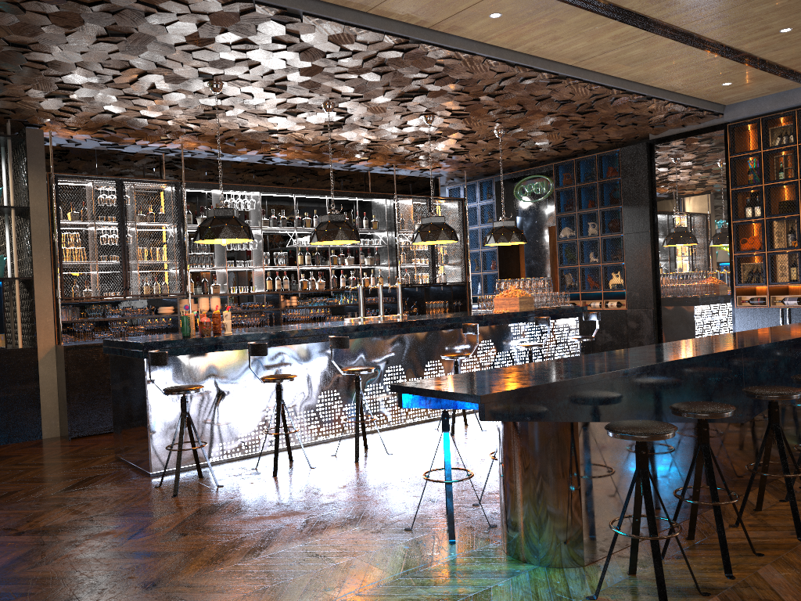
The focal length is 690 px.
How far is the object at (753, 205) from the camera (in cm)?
939.9
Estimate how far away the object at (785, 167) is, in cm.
890.2
